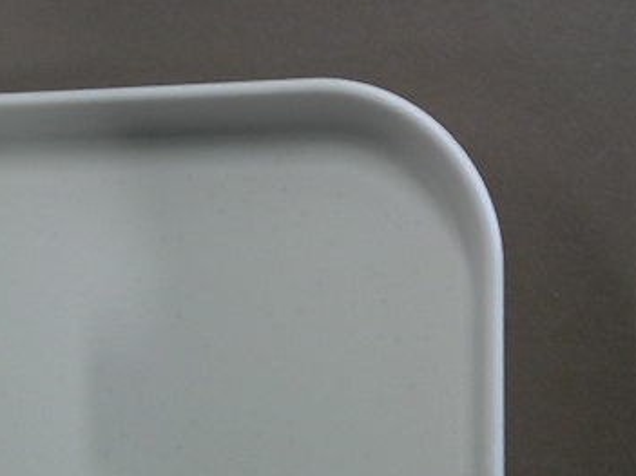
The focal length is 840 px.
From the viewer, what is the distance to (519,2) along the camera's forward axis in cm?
15.8

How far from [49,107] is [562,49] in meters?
0.10

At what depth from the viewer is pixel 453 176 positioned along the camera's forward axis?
0.515 feet

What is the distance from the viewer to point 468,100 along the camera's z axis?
16.1cm

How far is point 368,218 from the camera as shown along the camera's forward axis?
165 millimetres

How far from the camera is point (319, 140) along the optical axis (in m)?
0.17

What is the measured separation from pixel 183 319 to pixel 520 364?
0.07 m

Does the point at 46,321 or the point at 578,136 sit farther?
the point at 46,321

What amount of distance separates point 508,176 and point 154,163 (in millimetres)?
73

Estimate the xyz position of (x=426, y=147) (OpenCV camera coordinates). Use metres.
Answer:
(0.021, -0.017, 0.159)

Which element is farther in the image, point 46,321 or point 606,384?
point 46,321

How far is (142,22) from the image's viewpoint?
0.18 metres

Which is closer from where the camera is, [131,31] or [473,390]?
[473,390]

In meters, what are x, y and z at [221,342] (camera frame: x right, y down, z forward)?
(-0.019, 0.021, 0.172)

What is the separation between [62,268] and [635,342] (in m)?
0.12

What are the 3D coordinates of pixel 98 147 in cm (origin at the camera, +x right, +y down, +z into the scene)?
(-4.5, -1.9, 18.1)

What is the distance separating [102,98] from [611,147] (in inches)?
3.98

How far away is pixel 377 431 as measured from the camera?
0.534 ft

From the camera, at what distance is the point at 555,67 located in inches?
6.15

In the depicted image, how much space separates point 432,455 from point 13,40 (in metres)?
0.13

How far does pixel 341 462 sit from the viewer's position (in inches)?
6.47
